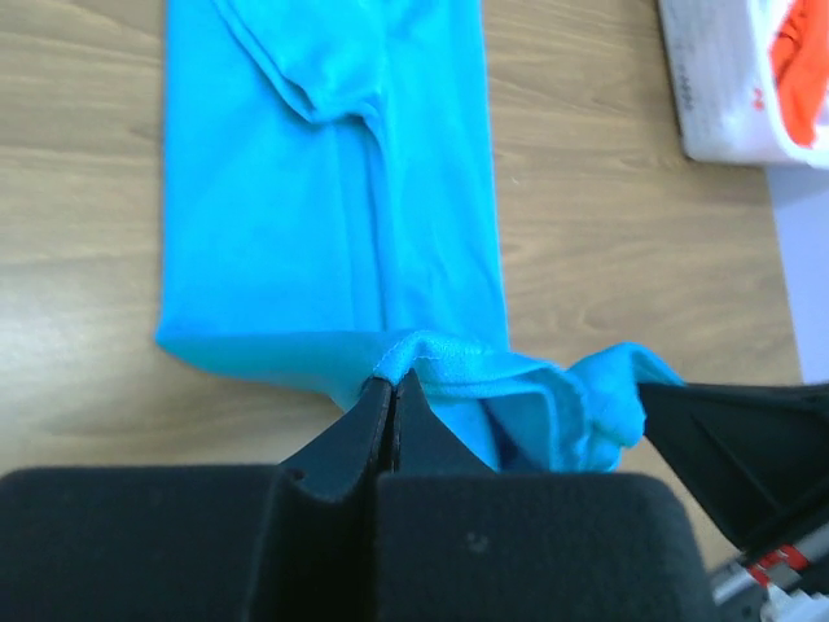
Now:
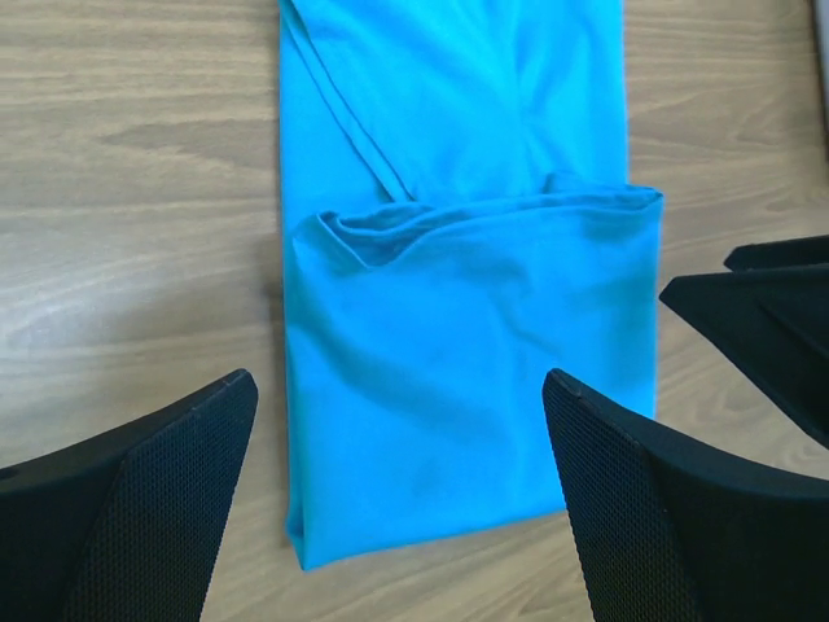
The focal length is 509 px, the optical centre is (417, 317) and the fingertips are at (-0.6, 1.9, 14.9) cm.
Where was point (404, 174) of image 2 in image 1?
[278, 59]
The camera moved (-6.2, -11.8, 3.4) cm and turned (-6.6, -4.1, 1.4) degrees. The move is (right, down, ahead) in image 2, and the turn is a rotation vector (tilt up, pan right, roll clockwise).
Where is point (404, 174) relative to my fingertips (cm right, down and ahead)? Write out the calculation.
Same point in image 1: (278, 59)
Lens distortion: small
Corrected for the turn = (278, 59) rotated by (6.6, 4.1, -1.4) degrees = (301, -11)
Disparity in y = -11 - 174 = -185 px
Pixels from centre = -11 - 317 = -328 px
Depth = (focal length * move down - pixels from centre * move ahead) / disparity = (509 * (-11.8) - (-328) * 3.4) / (-185) = (-6006.2 - (-1115.2)) / (-185) = -4891 / (-185) = 26.4 cm
Right of the camera = (x - centre x) * depth / focal length = (404 - 417) * 26.4 / 509 = -0.7 cm
Down from the camera = (y - centre y) * depth / focal length = (174 - 317) * 26.4 / 509 = -7.4 cm
Offset = (right, down, depth) - fingertips = (-0.7, -7.4, 26.4) - (-0.6, 1.9, 14.9) = (-0.1, -9.3, 11.5) cm
Would closing now pinch that exact spot? no
